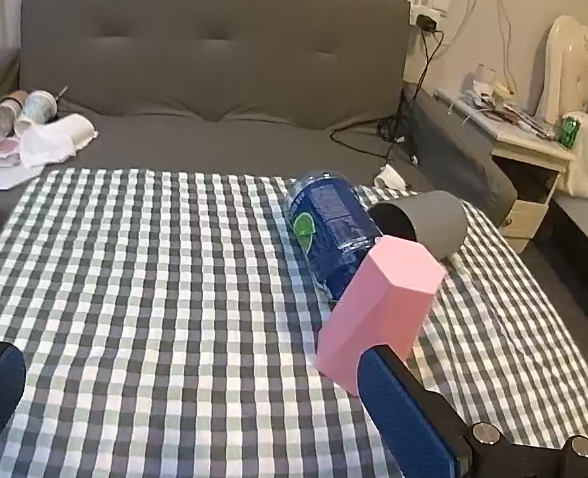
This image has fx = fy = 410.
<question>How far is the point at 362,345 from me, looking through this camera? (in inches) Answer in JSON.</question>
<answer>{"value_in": 10.0}</answer>
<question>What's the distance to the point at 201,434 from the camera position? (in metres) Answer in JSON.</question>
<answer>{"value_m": 0.222}</answer>
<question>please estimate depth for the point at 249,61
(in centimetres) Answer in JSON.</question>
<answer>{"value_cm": 107.9}</answer>
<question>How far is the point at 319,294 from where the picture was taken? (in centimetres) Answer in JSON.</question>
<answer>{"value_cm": 34.7}</answer>
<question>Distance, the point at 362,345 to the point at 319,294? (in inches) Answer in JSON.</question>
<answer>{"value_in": 3.9}</answer>
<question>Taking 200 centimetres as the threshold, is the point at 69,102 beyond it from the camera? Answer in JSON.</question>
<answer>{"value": false}</answer>
